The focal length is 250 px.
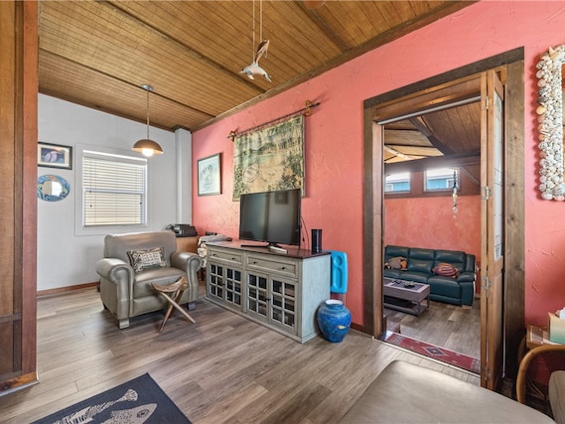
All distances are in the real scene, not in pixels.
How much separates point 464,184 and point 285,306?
4222 mm

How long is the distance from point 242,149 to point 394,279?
3.27m

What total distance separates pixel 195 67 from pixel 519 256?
3.73 meters

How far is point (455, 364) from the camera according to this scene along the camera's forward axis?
6.71ft

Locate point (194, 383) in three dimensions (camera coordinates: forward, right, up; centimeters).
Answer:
(181, -64, -124)

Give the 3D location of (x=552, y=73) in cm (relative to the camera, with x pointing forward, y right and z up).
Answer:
(164, 181, 92)

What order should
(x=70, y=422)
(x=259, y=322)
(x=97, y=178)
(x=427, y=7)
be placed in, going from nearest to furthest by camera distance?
1. (x=70, y=422)
2. (x=427, y=7)
3. (x=259, y=322)
4. (x=97, y=178)

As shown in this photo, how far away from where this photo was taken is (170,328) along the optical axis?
8.84 ft

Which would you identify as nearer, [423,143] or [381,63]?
[381,63]

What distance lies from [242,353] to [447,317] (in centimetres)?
268

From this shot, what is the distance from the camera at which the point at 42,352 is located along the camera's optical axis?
2246mm

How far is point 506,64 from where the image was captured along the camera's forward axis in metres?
1.82

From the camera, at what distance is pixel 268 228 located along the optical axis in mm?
3001

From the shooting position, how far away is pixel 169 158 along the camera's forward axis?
5215mm

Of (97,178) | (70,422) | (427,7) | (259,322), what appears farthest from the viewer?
(97,178)

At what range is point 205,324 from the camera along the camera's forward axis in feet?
9.16

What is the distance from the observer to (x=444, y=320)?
3.09m

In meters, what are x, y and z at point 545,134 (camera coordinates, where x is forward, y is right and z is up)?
(1.65, 1.77, 0.52)

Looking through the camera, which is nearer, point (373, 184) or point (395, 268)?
point (373, 184)

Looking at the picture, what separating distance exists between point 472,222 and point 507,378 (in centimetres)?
329

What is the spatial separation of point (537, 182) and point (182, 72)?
3765mm

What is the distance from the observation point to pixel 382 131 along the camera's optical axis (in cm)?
260

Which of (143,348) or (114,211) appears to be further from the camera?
(114,211)
